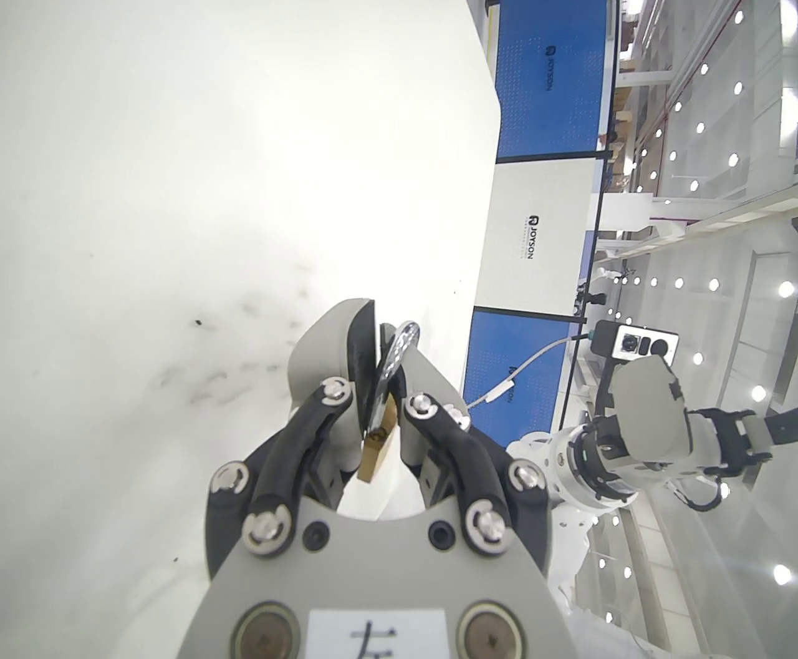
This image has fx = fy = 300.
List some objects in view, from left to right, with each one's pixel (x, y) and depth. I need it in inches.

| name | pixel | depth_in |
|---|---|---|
| blue partition panel | [499, 343] | 111.0 |
| white partition panel | [535, 236] | 101.3 |
| blue partition panel | [550, 55] | 89.3 |

